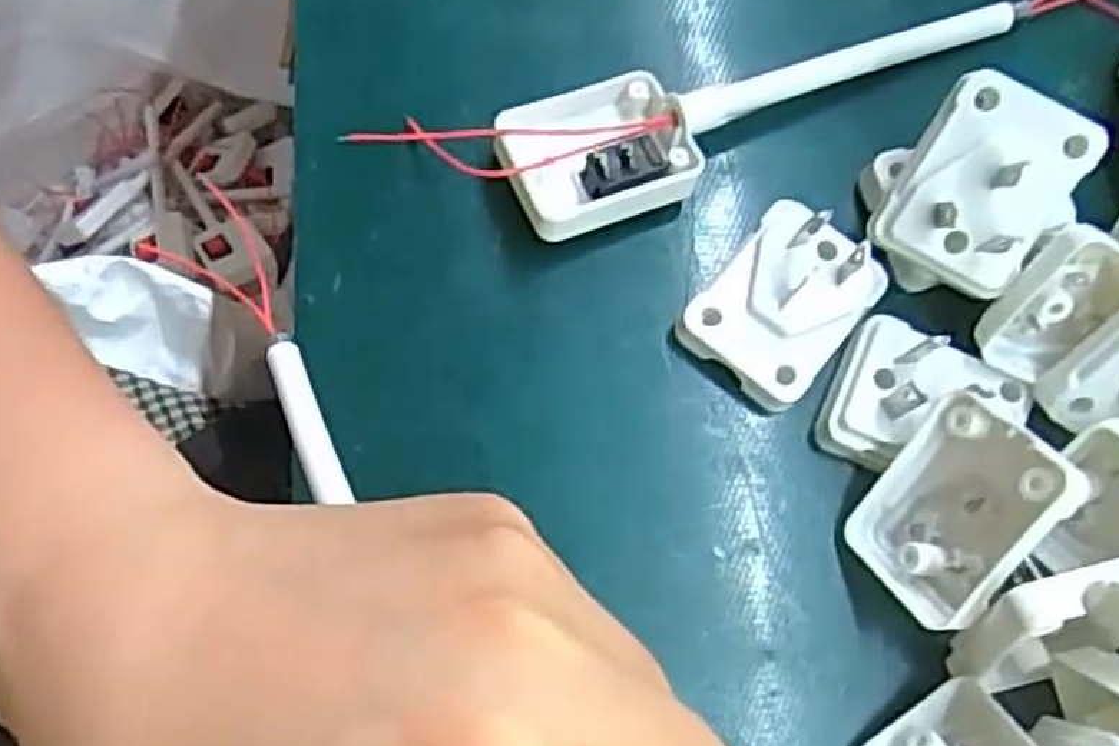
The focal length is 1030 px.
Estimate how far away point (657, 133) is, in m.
0.27
